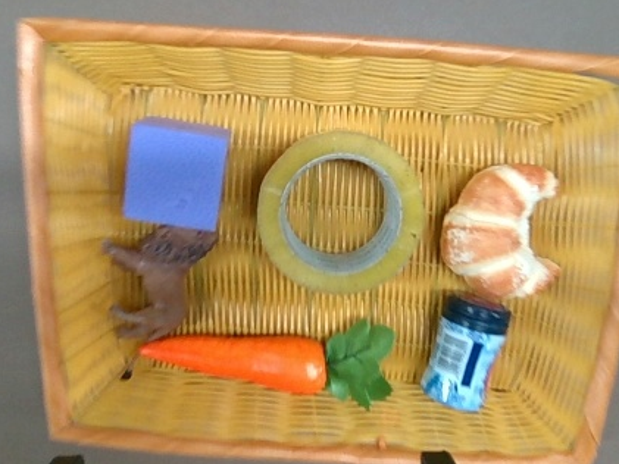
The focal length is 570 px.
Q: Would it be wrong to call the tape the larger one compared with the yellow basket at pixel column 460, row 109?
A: yes
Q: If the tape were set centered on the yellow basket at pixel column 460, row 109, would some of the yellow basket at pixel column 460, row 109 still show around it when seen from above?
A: yes
